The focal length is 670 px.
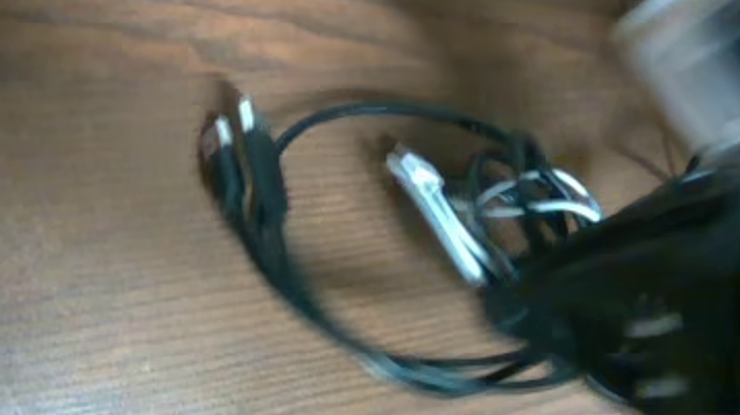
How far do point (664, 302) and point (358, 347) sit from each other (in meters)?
0.127

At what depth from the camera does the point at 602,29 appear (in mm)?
374

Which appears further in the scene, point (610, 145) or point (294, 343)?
point (610, 145)

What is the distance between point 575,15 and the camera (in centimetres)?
36.5

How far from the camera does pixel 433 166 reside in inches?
11.94

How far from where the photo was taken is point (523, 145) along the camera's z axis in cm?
32.8

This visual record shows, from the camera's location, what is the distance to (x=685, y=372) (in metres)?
0.177

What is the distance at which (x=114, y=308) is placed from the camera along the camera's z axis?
0.730 ft

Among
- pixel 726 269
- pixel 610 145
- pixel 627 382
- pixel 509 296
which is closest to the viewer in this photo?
pixel 726 269

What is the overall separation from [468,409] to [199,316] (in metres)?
0.129

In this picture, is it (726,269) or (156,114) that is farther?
(156,114)

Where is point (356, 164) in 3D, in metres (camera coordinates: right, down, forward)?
(-0.006, -0.018, 0.284)

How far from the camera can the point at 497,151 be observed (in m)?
0.322

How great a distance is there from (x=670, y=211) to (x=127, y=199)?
0.168 metres

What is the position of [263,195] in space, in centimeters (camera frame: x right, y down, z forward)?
(-4.0, -0.5, 25.2)

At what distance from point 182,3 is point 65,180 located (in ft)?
0.270

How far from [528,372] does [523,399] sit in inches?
0.49

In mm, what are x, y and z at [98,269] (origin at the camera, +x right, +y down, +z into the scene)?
(-94, 21, 221)

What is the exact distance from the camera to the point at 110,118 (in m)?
0.231

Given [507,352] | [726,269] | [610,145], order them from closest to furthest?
[726,269], [507,352], [610,145]

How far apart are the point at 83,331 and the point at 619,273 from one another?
0.166 metres

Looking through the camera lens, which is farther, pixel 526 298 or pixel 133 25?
pixel 133 25

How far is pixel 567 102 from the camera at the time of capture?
354 millimetres
